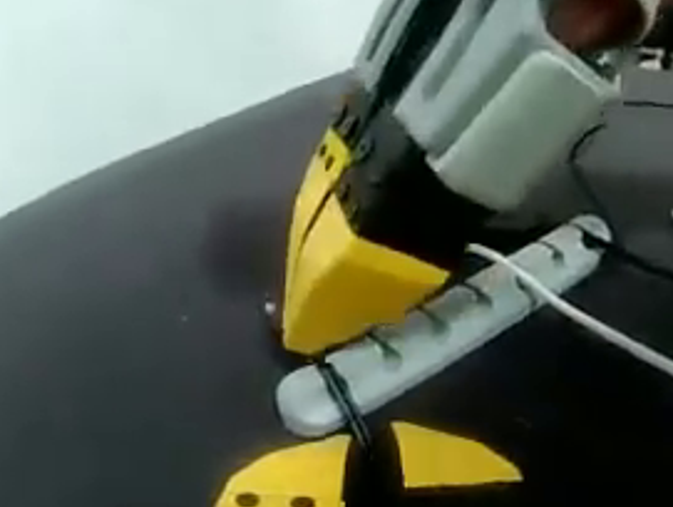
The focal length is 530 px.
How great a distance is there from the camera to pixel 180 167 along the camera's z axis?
12.98 inches

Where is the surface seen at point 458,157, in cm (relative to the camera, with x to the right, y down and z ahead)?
(2.0, -1.6, 8.5)

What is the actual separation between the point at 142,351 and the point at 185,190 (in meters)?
0.143

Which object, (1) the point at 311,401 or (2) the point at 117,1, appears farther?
(2) the point at 117,1

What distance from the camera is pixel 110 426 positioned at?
13.6 centimetres

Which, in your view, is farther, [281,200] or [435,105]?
[281,200]

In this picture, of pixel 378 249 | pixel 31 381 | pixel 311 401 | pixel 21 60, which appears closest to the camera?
pixel 378 249

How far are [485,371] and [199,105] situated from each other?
13.42 inches

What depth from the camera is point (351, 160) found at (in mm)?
119

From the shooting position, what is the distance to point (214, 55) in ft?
1.306

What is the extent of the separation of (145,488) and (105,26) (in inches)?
12.95

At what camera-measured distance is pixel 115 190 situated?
31.1 cm

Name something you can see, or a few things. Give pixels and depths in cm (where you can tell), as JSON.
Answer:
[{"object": "white slotted rack", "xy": [445, 321], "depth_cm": 14.4}, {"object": "thin black wire", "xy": [343, 408]}, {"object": "black table", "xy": [18, 379], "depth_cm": 16.0}]

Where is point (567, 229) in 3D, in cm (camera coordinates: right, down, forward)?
(8.0, -0.7, 17.1)

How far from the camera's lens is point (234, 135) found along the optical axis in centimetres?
36.8

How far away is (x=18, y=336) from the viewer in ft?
0.601

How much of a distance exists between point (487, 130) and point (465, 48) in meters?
0.019

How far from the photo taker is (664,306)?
0.458ft
